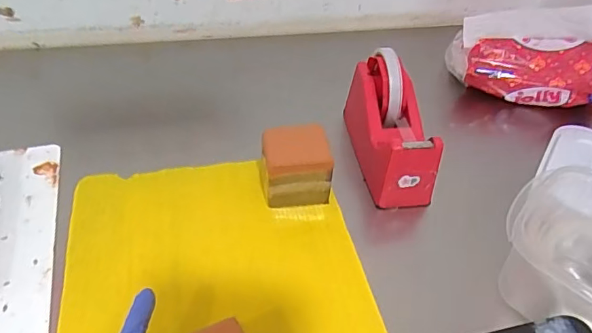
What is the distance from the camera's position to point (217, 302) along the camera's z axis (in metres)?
0.389

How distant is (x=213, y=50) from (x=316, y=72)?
0.172 m

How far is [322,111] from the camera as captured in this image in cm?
80.4

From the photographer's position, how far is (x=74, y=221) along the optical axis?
0.436 metres

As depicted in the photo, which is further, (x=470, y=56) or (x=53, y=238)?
(x=470, y=56)

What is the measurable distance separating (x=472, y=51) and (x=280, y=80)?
0.309 metres

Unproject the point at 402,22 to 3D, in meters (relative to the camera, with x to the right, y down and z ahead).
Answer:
(0.167, -0.224, 0.740)

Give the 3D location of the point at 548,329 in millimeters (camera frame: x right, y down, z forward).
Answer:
(183, 118, 343)

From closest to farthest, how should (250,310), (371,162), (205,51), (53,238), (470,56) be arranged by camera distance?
(250,310)
(53,238)
(371,162)
(470,56)
(205,51)

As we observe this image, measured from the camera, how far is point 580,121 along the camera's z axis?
62.3cm

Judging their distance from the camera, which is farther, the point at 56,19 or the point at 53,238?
the point at 56,19

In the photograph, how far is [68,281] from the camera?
396mm

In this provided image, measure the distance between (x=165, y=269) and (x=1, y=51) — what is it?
1.424 feet

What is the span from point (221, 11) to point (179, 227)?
1.165 feet

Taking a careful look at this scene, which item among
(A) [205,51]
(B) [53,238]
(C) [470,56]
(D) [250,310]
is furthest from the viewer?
(A) [205,51]

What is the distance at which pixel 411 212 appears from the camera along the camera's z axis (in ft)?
1.673

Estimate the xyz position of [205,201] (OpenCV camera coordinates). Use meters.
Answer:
(-0.088, 0.034, 0.461)

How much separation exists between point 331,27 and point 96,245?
47.6cm

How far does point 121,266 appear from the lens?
406 mm

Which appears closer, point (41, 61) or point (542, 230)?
point (542, 230)

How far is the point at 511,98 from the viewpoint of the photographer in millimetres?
601

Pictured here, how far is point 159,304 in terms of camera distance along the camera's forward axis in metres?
0.383

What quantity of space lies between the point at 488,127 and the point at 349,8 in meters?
0.271
